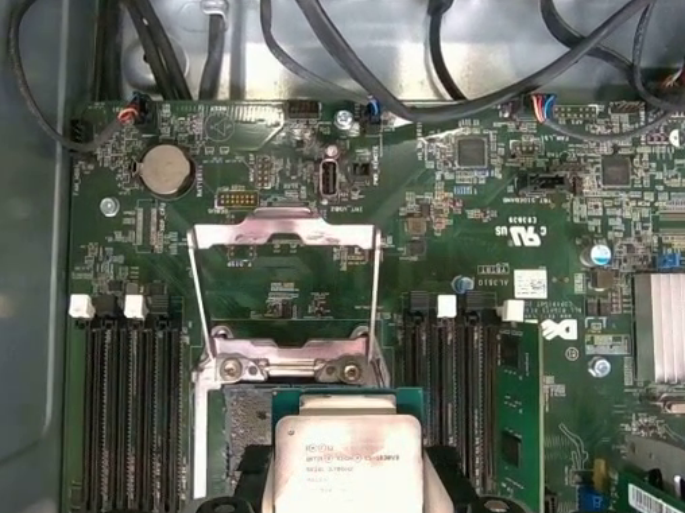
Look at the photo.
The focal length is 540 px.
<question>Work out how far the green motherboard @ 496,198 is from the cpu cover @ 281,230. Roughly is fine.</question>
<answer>Around 9 centimetres</answer>
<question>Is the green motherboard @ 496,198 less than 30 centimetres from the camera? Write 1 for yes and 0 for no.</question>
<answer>1</answer>
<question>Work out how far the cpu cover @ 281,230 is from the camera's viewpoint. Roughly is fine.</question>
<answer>Around 21 centimetres</answer>
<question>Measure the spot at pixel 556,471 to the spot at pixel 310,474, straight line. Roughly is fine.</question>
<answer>Around 11 centimetres</answer>
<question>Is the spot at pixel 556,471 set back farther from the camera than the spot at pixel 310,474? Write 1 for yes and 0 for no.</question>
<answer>1</answer>
